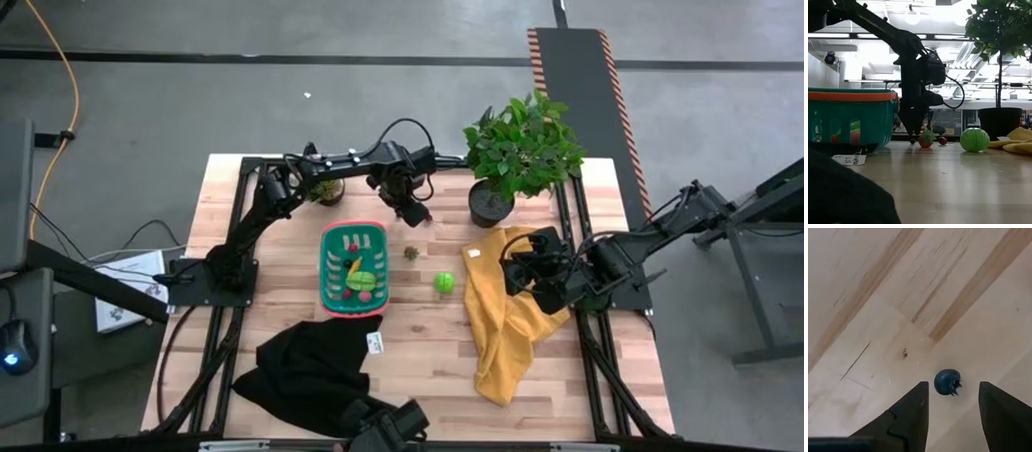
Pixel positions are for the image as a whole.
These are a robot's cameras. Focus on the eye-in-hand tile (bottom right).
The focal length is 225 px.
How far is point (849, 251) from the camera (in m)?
0.11
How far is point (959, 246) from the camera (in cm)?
11.2
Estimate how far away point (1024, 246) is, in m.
0.11
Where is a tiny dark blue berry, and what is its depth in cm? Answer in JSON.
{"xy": [948, 381], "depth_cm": 12.3}
